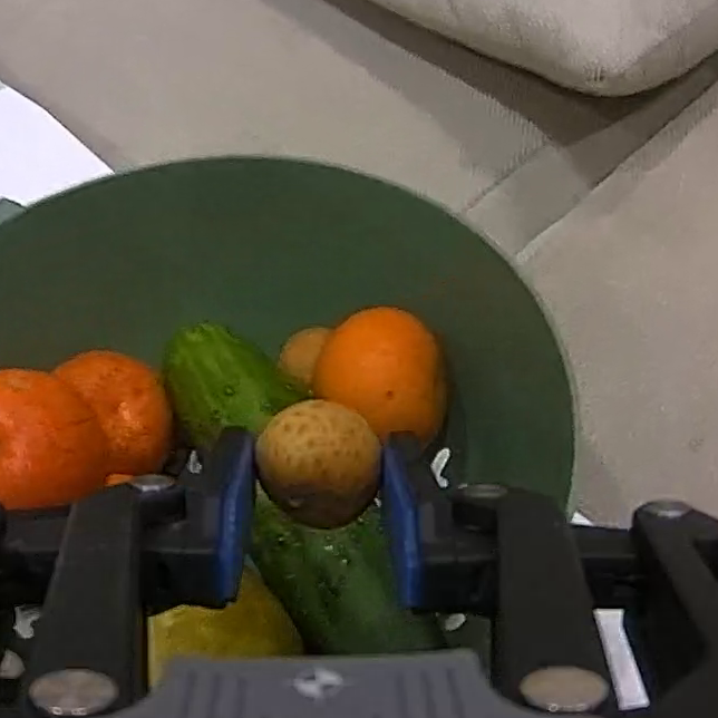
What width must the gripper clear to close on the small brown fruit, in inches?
0.9 in.
